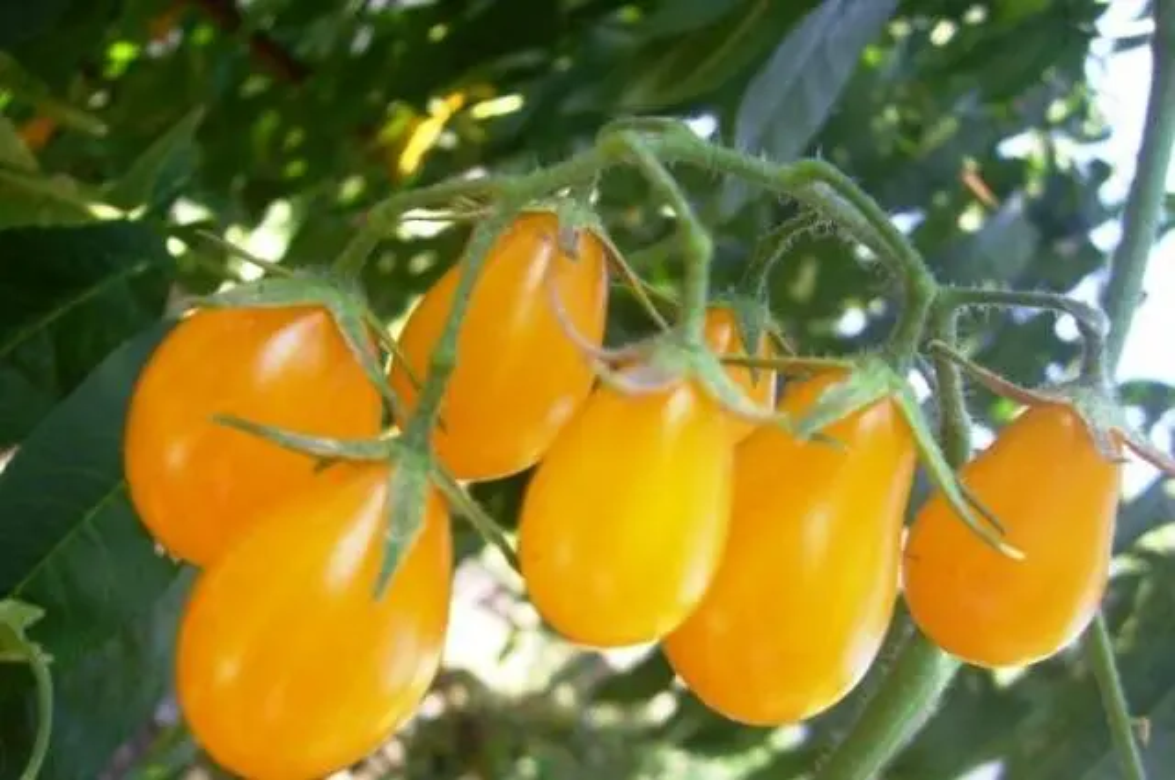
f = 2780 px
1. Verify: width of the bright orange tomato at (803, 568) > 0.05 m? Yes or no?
No.
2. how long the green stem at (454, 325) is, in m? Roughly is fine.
0.03
